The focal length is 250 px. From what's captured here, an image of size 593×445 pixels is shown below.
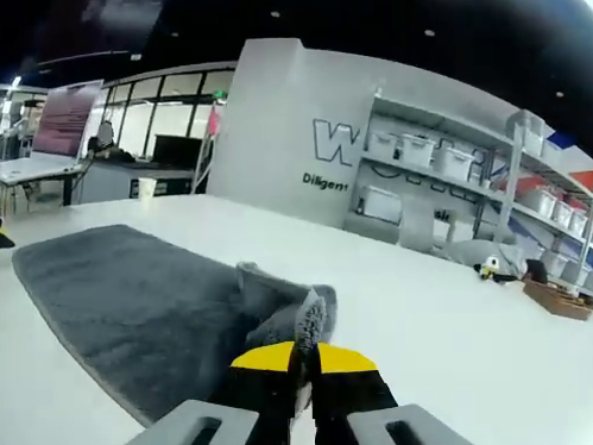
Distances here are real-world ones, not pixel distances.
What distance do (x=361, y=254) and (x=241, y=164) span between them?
2.39 metres

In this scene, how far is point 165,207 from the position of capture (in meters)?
0.81

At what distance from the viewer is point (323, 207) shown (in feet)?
9.20

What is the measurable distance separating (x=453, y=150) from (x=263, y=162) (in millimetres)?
2023

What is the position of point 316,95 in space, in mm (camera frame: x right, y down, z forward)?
(232, -1459, 2642)

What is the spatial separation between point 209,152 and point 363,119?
70.28 inches

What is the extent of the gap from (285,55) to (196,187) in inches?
75.52

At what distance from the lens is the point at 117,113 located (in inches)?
160.43

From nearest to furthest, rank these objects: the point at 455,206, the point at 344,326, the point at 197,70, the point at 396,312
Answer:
the point at 344,326
the point at 396,312
the point at 455,206
the point at 197,70

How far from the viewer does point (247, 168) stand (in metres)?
2.88

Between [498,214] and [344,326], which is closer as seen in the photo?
[344,326]

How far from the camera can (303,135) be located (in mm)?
2749

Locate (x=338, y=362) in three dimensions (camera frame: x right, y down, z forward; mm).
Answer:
(17, 56, 89)

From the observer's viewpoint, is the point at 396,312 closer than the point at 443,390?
No

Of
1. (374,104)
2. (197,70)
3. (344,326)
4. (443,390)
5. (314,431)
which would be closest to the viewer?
(314,431)

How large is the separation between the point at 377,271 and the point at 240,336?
0.47 meters

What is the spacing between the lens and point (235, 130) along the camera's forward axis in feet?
9.24

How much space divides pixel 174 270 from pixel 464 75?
3.23 m

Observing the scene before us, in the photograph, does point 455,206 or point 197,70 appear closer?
point 455,206

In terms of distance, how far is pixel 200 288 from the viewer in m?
0.35

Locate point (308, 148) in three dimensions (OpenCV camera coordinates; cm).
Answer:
(13.4, -83.9, 276.3)

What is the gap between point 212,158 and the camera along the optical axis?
8.976ft

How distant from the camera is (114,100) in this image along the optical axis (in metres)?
4.05
